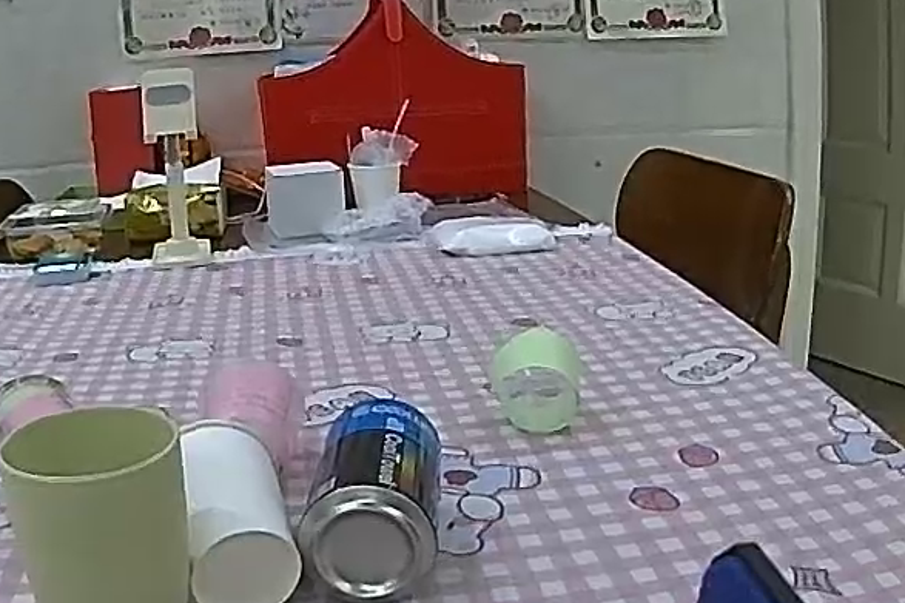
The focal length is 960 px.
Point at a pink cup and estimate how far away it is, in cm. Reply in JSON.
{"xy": [252, 394], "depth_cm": 58.4}
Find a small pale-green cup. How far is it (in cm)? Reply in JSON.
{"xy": [534, 377], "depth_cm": 61.3}
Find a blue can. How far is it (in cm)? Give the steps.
Position in the image: (376, 501)
Endpoints: (308, 497), (436, 501)
Size in the image = sqrt((436 - 308)**2 + (501 - 497)**2) = 128 px
True size ~ 6.0 cm
Distance = focal length * true size / size in the image = 960 * 6.0 / 128 = 45.0 cm
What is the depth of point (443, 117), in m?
1.463
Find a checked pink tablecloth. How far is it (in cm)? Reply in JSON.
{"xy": [597, 591], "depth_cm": 43.8}
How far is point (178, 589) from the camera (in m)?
0.398
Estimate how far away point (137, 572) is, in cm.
37.9
